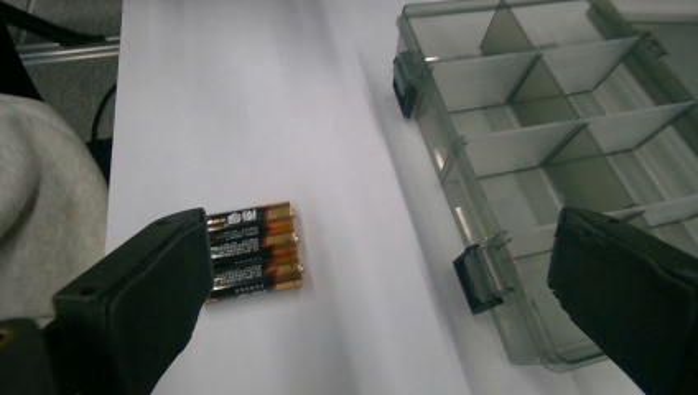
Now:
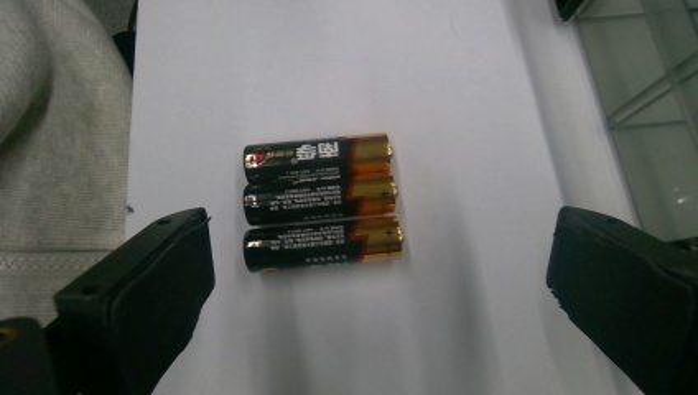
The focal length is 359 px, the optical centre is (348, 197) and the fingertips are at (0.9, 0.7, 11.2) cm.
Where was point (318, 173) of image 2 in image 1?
[243, 231]
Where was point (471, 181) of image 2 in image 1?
[352, 228]
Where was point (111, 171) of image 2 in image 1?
[86, 250]
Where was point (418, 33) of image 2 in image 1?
[313, 133]
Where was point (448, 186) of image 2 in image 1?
[337, 233]
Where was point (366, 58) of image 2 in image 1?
[277, 152]
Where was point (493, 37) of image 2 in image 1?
[364, 131]
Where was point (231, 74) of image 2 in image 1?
[182, 170]
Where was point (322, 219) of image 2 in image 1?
[247, 262]
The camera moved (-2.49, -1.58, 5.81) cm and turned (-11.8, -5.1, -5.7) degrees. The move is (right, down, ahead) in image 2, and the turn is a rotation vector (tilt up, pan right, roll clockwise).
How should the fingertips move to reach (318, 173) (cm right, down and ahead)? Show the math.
Match in image 1: (243, 231)
Lens distortion: small
Corrected for the turn = (243, 231) rotated by (11.8, 5.1, 5.7) degrees = (277, 148)
Shift in x = 277 - 318 = -41 px
Pixels from centre = 277 - 348 = -71 px
Depth = (focal length × move right - pixels from centre × move ahead) / shift = (359 × (-2.49) - (-71) × 5.81) / (-41) = (-893.91 - (-412.51)) / (-41) = -481.4 / (-41) = 11.7 cm
Right of the camera = (x - centre x) × depth / focal length = (318 - 348) × 11.7 / 359 = -1.0 cm
Down from the camera = (y - centre y) × depth / focal length = (173 - 197) × 11.7 / 359 = -0.8 cm
Offset = (right, down, depth) - fingertips = (-1.0, -0.8, 11.7) - (0.9, 0.7, 11.2) = (-1.9, -1.5, 0.5) cm
Would closing now pinch that exact spot? maybe
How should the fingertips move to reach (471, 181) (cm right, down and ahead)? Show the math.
Match in image 1: (352, 228)
Lens distortion: small
Corrected for the turn = (352, 228) rotated by (11.8, 5.1, 5.7) degrees = (385, 156)
Shift in x = 385 - 471 = -86 px
Pixels from centre = 385 - 348 = 37 px
Depth = (focal length × move right - pixels from centre × move ahead) / shift = (359 × (-2.49) - 37 × 5.81) / (-86) = (-893.91 - 214.97) / (-86) = -1108.88 / (-86) = 12.9 cm
Right of the camera = (x - centre x) × depth / focal length = (471 - 348) × 12.9 / 359 = 4.4 cm
Down from the camera = (y - centre y) × depth / focal length = (181 - 197) × 12.9 / 359 = -0.6 cm
Offset = (right, down, depth) - fingertips = (4.4, -0.6, 12.9) - (0.9, 0.7, 11.2) = (3.5, -1.3, 1.7) cm
Would closing now pinch that exact spot? no
